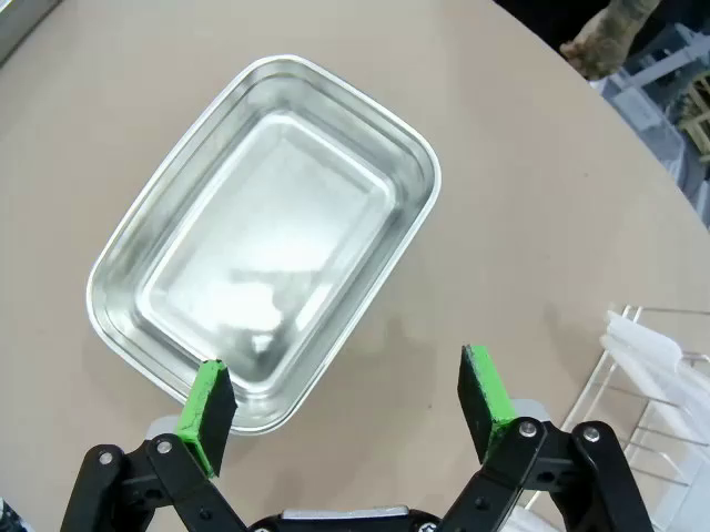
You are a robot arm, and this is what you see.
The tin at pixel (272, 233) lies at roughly 24 cm from the camera.
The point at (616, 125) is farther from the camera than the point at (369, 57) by 5 cm.
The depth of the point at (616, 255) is 30 cm.
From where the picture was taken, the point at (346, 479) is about 24 cm away.
